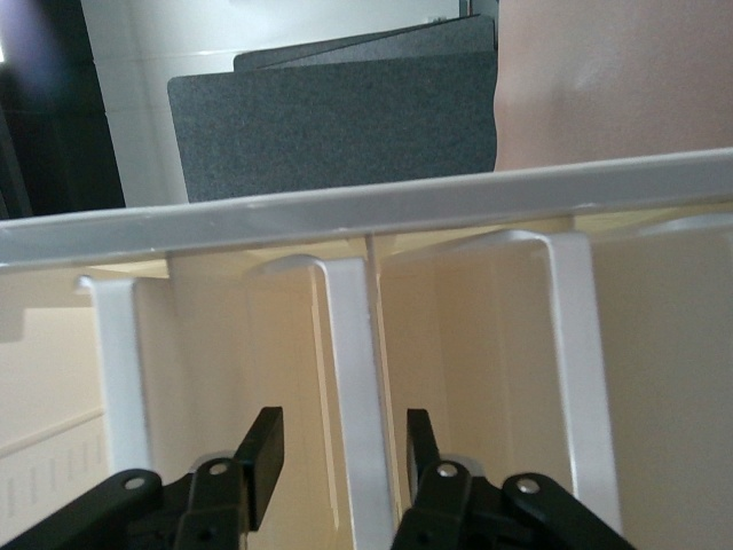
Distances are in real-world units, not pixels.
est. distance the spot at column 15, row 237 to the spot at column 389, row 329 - 17.0 cm
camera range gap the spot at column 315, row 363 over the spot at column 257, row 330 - 5.0 cm
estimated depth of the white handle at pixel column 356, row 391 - 12.8 cm
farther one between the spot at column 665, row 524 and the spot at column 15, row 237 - the spot at column 665, row 524
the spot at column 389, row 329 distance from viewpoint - 24.7 cm
